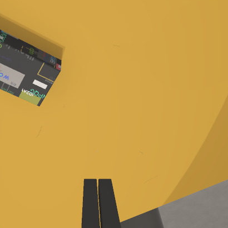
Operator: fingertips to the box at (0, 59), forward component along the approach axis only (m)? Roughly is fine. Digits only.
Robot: 0.14
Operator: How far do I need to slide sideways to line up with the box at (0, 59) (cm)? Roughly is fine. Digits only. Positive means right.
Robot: -9
